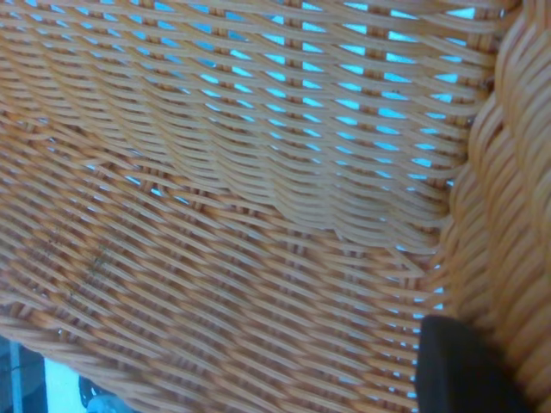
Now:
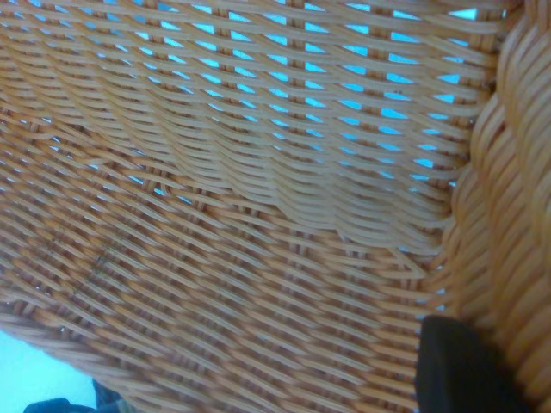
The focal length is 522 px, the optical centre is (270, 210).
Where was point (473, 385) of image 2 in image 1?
on the gripper
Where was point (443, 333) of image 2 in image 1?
on the gripper
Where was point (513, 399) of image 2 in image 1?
on the gripper
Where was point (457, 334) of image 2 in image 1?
on the gripper
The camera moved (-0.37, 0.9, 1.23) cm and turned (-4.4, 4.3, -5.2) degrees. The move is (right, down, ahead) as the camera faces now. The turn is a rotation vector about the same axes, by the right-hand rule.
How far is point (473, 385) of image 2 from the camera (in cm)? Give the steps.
In image 1: it moves with the camera, so can't triangulate
Depth ≈ 8.9 cm
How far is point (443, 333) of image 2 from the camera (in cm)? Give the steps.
In image 1: it moves with the camera, so can't triangulate
Depth ≈ 11.0 cm
